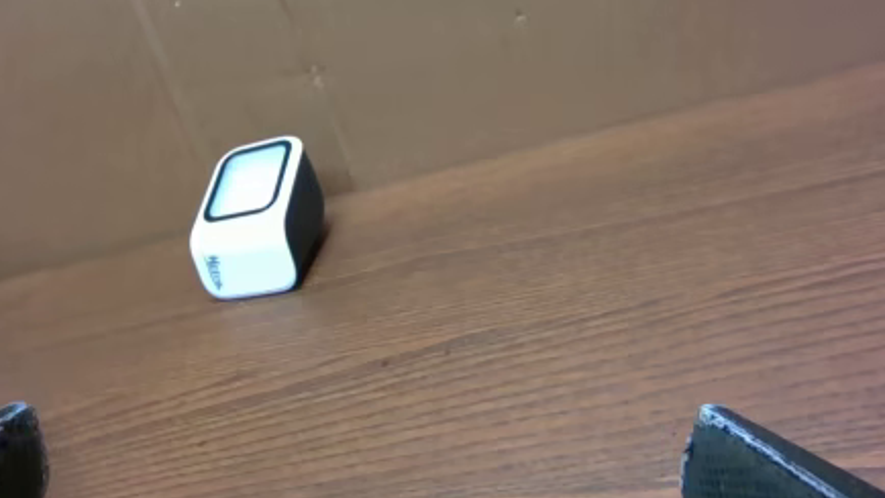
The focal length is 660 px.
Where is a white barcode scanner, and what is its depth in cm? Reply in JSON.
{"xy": [255, 233], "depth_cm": 51.4}
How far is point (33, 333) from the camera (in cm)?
63.3
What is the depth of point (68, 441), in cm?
45.3
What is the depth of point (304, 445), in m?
0.369
